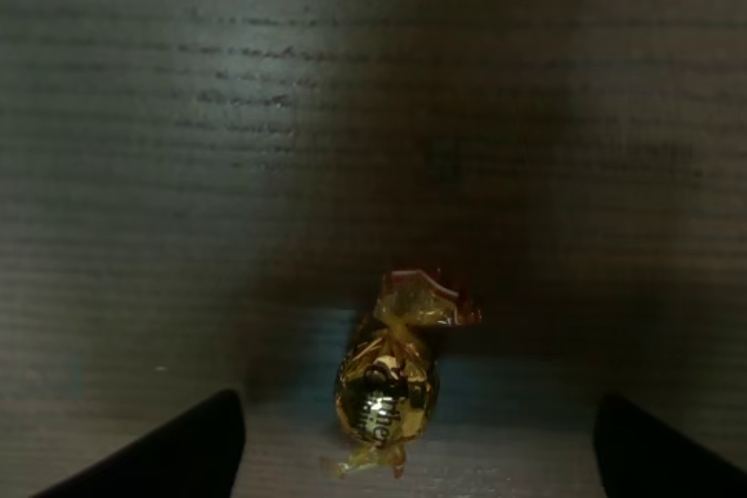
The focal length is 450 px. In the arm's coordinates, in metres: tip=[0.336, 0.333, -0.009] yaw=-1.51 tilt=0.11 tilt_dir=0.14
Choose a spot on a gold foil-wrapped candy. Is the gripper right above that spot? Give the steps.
Gold foil-wrapped candy: at (386, 376)
Where the gripper would land: (425, 392)
Gap right in the image ≈ -0.007 m
Gap up in the image ≈ 0.012 m
Image right, in the arm's axes = (cos(yaw), sin(yaw)) = (cos(-1.51), sin(-1.51)) = (0.061, -0.998)
Image up, in the arm's axes = (-sin(yaw), cos(yaw)) = (0.998, 0.061)
Move = gap right · image right + gap up · image up = -0.007 · (0.061, -0.998) + 0.012 · (0.998, 0.061) = (0.012, 0.008) m
New position = tip + move = (0.336, 0.333) + (0.012, 0.008) = (0.348, 0.341) m
Length of the move = √(0.012² + 0.008²) = 0.014 m
Lined up (within 0.02 m)? 0.014 < 0.02, so yes
